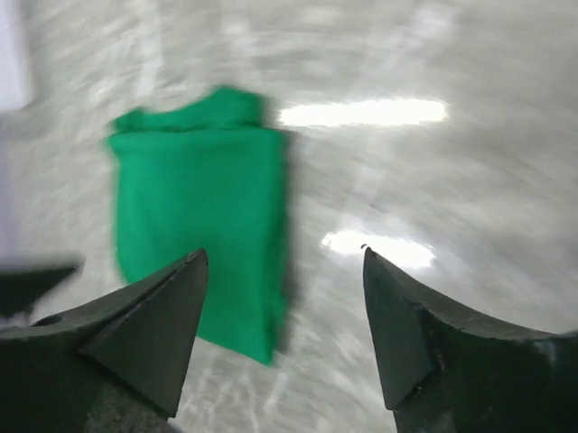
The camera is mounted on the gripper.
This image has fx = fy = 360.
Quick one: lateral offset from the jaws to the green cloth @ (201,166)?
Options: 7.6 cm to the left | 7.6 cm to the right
7.6 cm to the left

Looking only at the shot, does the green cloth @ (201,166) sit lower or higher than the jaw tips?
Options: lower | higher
higher

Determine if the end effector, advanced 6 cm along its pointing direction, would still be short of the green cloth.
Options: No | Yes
Yes

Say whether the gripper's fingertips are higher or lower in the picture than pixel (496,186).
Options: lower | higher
lower

